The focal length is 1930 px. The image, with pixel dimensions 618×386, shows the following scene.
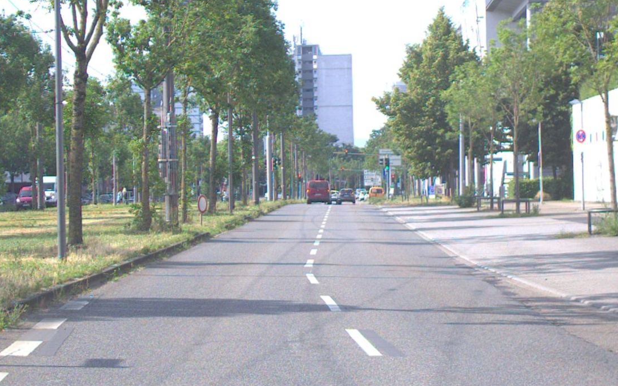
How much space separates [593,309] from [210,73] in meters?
26.8

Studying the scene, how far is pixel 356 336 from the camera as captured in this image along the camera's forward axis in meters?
20.0

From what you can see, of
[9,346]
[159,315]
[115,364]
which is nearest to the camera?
[115,364]

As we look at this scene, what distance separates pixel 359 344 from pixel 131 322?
3916 millimetres

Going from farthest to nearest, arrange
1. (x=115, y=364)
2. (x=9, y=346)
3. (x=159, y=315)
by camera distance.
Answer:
(x=159, y=315)
(x=9, y=346)
(x=115, y=364)

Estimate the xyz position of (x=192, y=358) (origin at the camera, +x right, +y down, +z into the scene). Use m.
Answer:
(-1.05, 1.48, 17.36)

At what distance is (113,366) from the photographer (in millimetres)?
16522

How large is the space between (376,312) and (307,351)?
5923 millimetres

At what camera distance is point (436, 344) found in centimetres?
1908

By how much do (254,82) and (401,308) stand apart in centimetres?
4726

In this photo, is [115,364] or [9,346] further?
[9,346]

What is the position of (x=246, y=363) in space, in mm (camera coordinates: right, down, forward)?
(-542, 1475, 16732)

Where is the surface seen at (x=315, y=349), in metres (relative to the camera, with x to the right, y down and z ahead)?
(0.06, 1.49, 18.50)

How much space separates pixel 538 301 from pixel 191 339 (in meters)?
8.20

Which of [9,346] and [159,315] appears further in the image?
[159,315]

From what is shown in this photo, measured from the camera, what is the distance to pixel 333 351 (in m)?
18.2

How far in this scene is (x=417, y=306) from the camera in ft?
82.8

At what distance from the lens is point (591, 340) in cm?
1991

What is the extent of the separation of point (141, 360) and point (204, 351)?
1068mm

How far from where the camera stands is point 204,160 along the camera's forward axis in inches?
2425

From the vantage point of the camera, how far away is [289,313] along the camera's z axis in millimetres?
23531

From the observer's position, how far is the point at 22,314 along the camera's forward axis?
20745 mm

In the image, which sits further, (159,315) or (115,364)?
(159,315)
